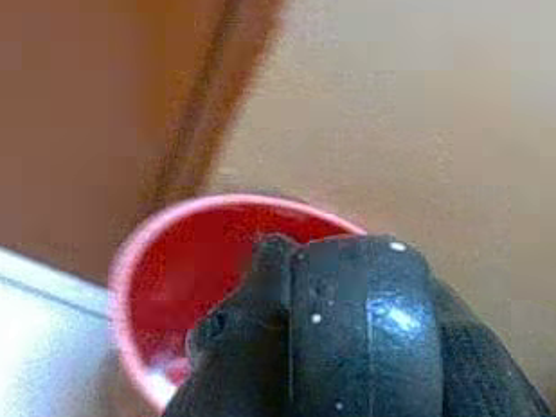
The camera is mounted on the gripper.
| farther from camera (point (528, 67) vs point (468, 401)) | Point (528, 67). |
| distance camera to point (454, 317) | 3 inches. |
| distance camera to point (454, 99) | 23 inches. |
